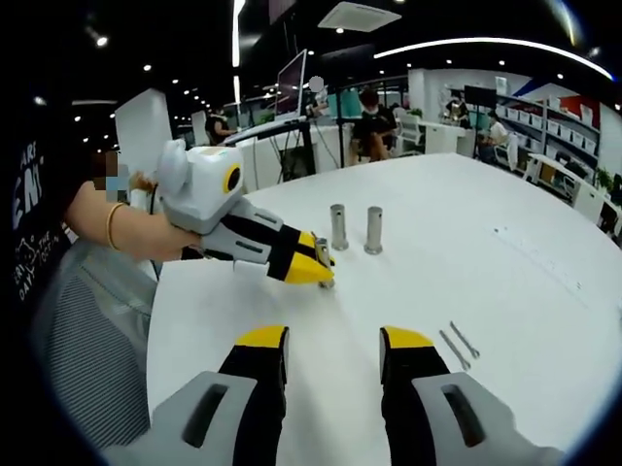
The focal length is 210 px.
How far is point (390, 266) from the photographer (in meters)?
0.257

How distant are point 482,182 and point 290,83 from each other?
73.8 centimetres

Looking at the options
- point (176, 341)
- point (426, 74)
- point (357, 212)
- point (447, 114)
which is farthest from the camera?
point (426, 74)

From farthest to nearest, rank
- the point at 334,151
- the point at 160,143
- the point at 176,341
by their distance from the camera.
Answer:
the point at 160,143 → the point at 334,151 → the point at 176,341

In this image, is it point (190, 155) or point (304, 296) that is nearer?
point (190, 155)

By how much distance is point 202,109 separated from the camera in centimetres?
365.0

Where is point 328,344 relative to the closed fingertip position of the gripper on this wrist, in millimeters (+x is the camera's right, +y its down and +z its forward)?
(0, 41, 53)

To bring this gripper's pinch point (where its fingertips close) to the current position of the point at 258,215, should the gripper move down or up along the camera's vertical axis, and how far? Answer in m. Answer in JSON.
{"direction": "up", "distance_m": 0.086}

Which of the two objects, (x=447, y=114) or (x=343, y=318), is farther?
(x=447, y=114)

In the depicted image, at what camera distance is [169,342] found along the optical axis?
0.174m

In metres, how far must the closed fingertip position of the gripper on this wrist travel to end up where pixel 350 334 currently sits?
0.072

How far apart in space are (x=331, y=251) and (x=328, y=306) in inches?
3.81

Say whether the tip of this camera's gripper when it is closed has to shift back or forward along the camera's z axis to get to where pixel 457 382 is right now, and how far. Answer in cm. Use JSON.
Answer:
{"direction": "back", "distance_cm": 7.9}

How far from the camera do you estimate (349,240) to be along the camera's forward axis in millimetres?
315

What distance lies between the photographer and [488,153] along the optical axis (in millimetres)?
2779

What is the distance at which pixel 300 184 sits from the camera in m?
0.546

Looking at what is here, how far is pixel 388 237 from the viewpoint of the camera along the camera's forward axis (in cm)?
31.0

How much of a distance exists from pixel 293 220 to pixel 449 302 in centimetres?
29.4

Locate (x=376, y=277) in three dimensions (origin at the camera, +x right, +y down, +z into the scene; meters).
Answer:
(0.065, 0.050, 0.245)

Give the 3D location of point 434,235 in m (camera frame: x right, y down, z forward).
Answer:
(0.181, -0.003, 0.301)

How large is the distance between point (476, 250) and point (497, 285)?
0.249ft

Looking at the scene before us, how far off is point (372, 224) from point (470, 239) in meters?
0.184

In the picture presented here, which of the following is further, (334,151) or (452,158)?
(334,151)

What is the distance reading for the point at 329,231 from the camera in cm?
34.1

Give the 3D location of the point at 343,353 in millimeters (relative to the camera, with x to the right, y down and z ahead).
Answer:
(18, 108, 168)

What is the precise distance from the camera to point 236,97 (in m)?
3.865

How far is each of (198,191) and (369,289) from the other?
0.665 ft
